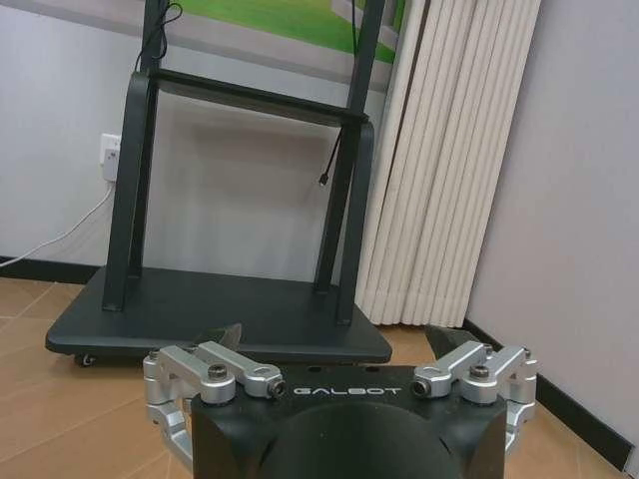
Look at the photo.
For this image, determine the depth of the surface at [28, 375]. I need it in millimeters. 708 mm
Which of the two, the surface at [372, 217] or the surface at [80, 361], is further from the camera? The surface at [372, 217]
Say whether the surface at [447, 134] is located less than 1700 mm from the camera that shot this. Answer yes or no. Yes
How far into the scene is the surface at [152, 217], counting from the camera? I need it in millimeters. 1094 mm
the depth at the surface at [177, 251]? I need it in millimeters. 1129 mm
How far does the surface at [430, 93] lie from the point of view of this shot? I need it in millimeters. 1031 mm
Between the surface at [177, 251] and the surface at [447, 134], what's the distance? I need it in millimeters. 834 mm
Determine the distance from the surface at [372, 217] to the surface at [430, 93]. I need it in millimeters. 363 mm
